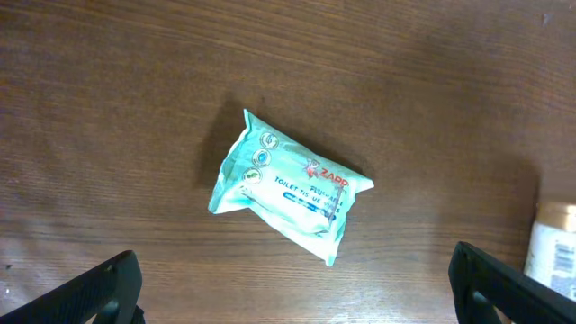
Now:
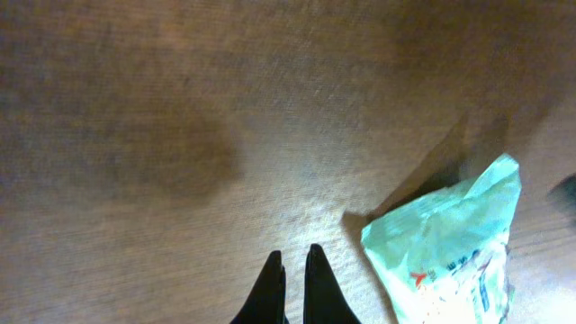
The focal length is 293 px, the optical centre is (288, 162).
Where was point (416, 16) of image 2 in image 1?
[366, 84]
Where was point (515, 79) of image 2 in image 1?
[434, 121]
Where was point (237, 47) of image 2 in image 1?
[286, 89]
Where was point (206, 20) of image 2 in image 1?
[277, 78]
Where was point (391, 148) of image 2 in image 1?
[357, 145]
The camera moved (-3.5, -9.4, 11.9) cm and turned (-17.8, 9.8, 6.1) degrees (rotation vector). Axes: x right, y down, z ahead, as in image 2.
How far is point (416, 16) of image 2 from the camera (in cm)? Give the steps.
Match in image 1: (366, 84)
Lens distortion: small
With the camera's turn undone = (366, 84) rotated by (17.8, -9.8, -6.1) degrees = (307, -28)
Parallax in x = 307 - 416 = -109 px
Pixels from centre = 307 - 288 = 19 px
Depth = (focal length * move right - pixels from centre * move ahead) / parallax = (293 * (-3.5) - 19 * 11.9) / (-109) = (-1025.5 - 226.1) / (-109) = -1251.6 / (-109) = 11.5 cm
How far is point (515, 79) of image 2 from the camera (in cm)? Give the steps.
Match in image 1: (434, 121)
Lens distortion: small
With the camera's turn undone = (434, 121) rotated by (17.8, -9.8, -6.1) degrees = (377, 13)
Parallax in x = 377 - 515 = -138 px
Pixels from centre = 377 - 288 = 89 px
Depth = (focal length * move right - pixels from centre * move ahead) / parallax = (293 * (-3.5) - 89 * 11.9) / (-138) = (-1025.5 - 1059.1) / (-138) = -2084.6 / (-138) = 15.1 cm
